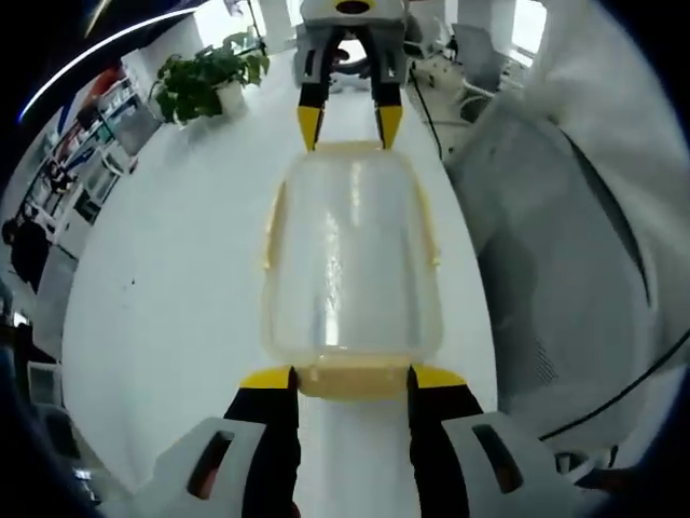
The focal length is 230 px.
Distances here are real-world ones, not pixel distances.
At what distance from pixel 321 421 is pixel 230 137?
24.35 inches

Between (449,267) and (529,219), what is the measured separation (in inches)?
4.93

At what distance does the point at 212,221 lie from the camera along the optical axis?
1.087ft

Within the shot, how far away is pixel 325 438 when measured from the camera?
18.5 cm

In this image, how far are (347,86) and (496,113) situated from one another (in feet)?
1.51

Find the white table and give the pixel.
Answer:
[173, 291]

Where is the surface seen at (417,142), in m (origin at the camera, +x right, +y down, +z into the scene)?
(0.127, -0.220, 0.379)

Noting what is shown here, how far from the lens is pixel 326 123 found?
434 mm

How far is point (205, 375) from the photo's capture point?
0.22m

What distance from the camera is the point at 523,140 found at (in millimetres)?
200

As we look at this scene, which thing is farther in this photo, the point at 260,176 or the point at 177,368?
the point at 260,176

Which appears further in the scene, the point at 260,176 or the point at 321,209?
the point at 260,176

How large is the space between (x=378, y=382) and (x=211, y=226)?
34.9cm

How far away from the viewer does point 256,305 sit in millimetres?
259

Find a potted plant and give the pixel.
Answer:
(205, 83)

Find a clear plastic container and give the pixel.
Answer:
(350,254)

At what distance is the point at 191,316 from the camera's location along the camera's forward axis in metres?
0.26

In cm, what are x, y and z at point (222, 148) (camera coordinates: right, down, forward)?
(-31.0, -27.1, 44.5)

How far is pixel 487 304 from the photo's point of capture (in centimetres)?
25.4

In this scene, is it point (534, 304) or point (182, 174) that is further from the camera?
point (182, 174)
